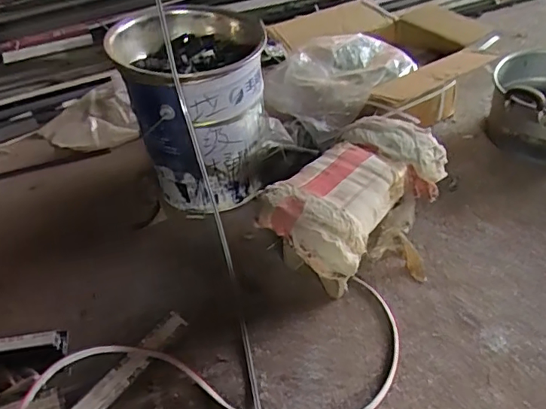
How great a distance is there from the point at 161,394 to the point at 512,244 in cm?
73.7

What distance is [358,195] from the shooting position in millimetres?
849

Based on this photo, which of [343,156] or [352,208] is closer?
[352,208]

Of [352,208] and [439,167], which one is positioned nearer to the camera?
[352,208]

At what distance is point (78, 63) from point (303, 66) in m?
1.024

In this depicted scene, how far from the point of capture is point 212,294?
991 mm

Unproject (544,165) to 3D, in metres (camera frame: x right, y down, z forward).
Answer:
(0.638, -0.093, 1.177)

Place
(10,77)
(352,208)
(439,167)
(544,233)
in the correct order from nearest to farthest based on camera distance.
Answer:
(352,208) → (439,167) → (544,233) → (10,77)

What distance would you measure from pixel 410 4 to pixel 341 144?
128.8cm

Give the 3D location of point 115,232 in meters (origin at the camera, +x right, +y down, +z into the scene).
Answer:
(-0.364, 0.065, 1.160)

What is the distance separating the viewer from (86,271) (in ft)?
3.678

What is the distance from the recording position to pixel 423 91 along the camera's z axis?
3.594 ft

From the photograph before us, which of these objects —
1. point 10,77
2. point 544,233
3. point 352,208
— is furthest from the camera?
point 10,77

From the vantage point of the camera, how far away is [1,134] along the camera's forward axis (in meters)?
1.469

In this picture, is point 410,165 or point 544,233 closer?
point 410,165

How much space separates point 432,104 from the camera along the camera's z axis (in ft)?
4.263

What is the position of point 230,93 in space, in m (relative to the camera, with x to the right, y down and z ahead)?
(-0.083, -0.216, 0.972)

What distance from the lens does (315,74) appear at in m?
1.164

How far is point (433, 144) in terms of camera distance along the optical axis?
3.070 ft

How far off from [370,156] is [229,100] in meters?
0.295

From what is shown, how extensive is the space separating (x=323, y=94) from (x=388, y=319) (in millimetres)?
518

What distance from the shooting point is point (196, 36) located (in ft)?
3.723

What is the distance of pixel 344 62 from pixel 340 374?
74.9cm
